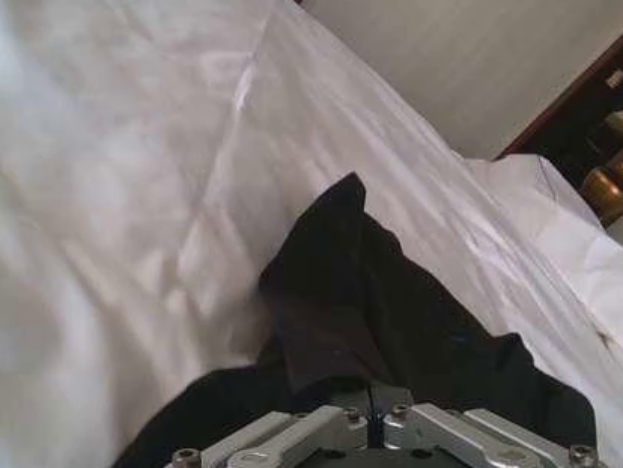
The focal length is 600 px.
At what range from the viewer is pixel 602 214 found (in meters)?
2.425

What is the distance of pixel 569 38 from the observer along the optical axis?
3.373 m

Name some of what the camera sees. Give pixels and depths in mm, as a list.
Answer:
- T-shirt (346,285): 366 mm

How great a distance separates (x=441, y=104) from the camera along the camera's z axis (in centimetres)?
353.7

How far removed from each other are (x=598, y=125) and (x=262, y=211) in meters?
3.535

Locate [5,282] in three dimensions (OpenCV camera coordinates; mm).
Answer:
(-106, 17, 209)

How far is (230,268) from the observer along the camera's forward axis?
0.324 metres

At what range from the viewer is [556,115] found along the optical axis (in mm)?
3433

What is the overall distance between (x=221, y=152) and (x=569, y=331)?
576 millimetres

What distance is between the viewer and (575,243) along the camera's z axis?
1.137 metres

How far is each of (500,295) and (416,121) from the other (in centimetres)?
75.5

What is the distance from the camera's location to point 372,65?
340.9 centimetres

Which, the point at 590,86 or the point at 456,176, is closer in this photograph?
the point at 456,176

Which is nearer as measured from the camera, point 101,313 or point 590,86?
point 101,313

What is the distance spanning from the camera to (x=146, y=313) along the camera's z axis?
25.3 cm

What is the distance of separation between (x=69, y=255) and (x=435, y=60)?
3.406 meters

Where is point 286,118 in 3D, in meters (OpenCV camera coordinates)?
(-0.024, -0.116, 0.603)
